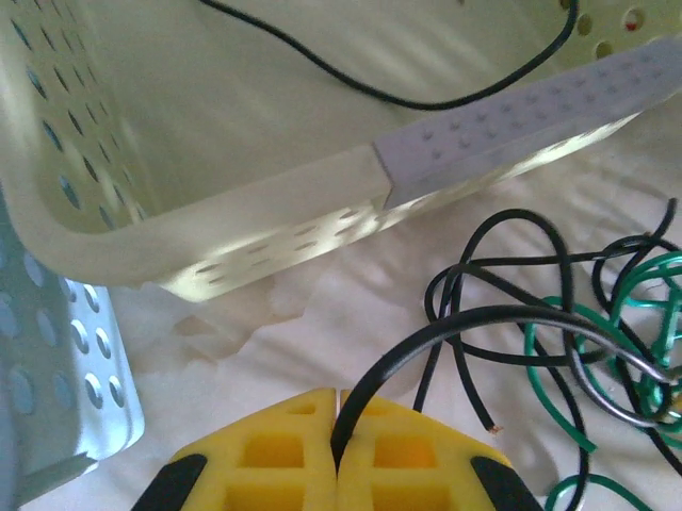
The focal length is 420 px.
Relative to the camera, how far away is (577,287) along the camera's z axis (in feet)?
0.542

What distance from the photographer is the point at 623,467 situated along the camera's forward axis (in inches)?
5.78

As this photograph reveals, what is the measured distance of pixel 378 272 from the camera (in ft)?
0.529

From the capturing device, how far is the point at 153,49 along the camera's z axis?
17.8 cm

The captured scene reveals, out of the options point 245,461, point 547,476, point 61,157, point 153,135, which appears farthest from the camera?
point 153,135

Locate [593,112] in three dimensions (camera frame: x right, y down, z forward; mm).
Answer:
(55, -31, 88)

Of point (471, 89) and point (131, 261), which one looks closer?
point (131, 261)

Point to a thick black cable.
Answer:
(447,324)

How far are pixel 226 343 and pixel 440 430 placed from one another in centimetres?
9.6

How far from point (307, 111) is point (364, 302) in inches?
3.29

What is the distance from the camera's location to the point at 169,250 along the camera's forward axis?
2.82 inches

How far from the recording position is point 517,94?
0.086 metres

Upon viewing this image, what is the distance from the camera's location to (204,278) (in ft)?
0.400

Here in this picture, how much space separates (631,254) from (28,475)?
205 mm

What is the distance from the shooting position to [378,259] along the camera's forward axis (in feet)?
0.533

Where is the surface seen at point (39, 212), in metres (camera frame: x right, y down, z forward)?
(-0.051, -0.008, 0.072)

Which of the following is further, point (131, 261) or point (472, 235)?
point (472, 235)

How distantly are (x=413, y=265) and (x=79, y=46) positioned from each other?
147 mm
